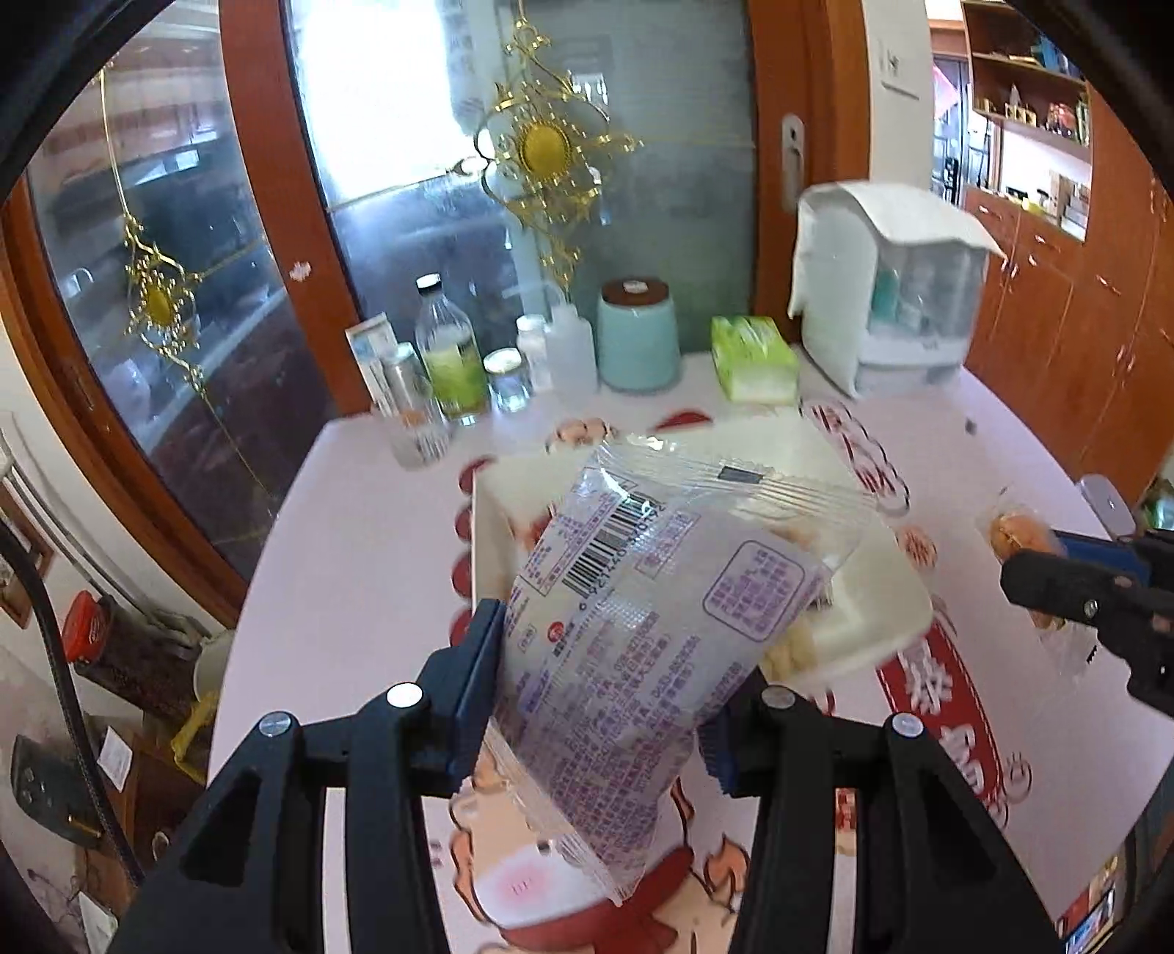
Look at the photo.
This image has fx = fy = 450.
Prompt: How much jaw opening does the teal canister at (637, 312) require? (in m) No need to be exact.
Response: roughly 0.10 m

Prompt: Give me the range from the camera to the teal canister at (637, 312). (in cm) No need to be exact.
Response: roughly 51 cm

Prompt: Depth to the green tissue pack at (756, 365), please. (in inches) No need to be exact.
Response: roughly 20 in

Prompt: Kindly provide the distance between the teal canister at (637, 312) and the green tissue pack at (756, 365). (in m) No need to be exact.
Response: roughly 0.16 m

